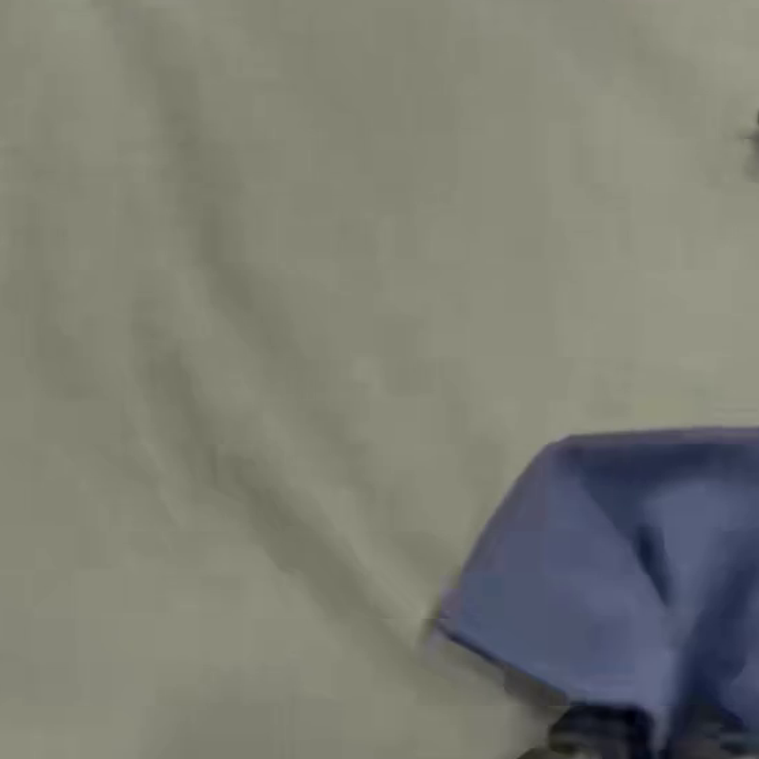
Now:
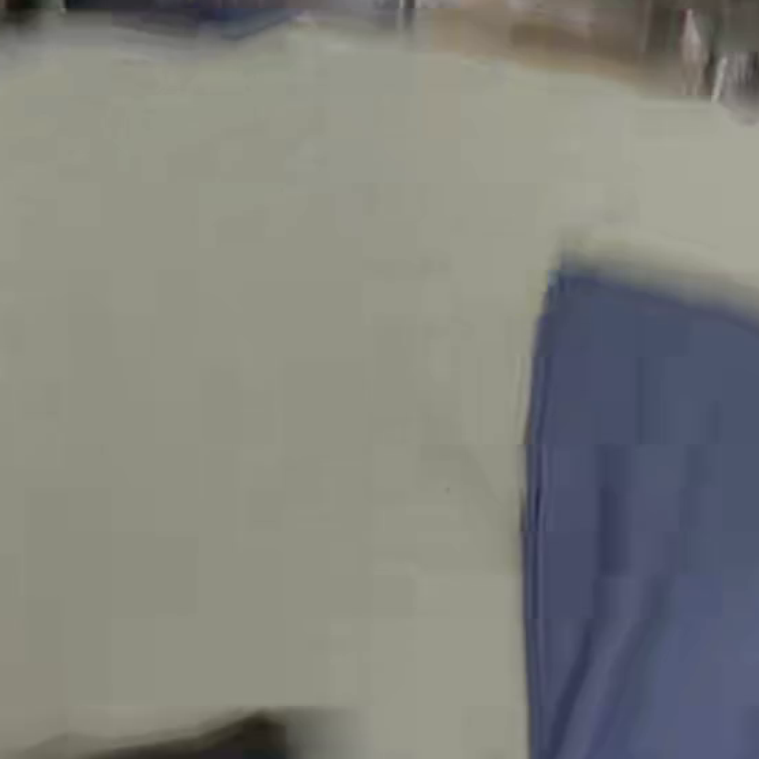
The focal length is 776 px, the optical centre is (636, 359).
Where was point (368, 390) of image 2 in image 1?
[64, 229]
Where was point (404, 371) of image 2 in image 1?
[138, 180]
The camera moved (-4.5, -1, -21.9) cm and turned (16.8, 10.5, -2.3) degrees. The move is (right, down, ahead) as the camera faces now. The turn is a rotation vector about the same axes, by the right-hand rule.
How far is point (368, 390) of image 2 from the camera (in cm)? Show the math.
Match in image 1: (64, 229)
Lens distortion: too large to triangulate
Depth by eye ≈ 35.5 cm
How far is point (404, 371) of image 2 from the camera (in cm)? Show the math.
Match in image 1: (138, 180)
Lens distortion: too large to triangulate
Depth by eye ≈ 37.3 cm
